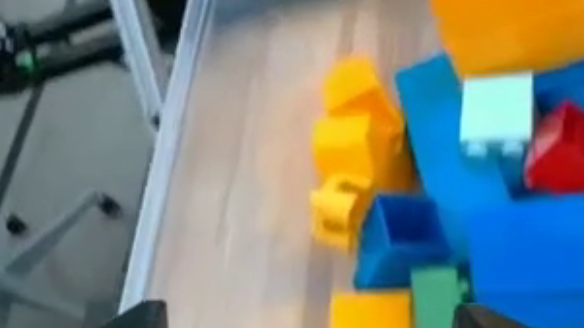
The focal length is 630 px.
Toward the green block located at (439, 288), the blue brick located at (400, 229) must move in the image in this vertical direction: down.
to get centred horizontally in the frame, the blue brick located at (400, 229) needs to go left.
Centring the green block located at (439, 288) horizontally in the photo means moving it to the left.
